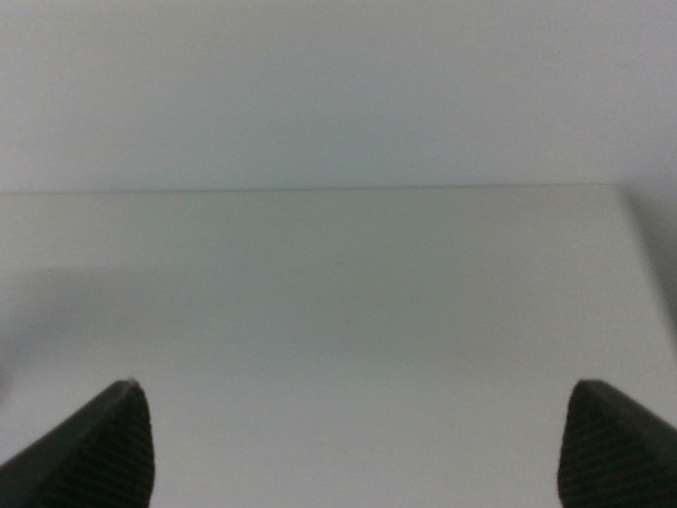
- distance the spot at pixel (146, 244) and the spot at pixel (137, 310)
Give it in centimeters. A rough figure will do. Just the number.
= 7
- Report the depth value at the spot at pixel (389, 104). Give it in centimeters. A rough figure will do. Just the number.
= 53
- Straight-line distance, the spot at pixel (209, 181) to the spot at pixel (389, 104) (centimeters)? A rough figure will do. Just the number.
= 17
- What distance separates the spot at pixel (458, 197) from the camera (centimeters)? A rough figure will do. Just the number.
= 58
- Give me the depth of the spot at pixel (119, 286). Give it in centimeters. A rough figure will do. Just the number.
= 52
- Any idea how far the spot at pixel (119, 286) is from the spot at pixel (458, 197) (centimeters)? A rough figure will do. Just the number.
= 29
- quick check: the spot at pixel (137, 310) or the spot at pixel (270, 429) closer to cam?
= spot at pixel (270, 429)
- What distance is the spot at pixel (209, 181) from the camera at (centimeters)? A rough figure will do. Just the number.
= 58
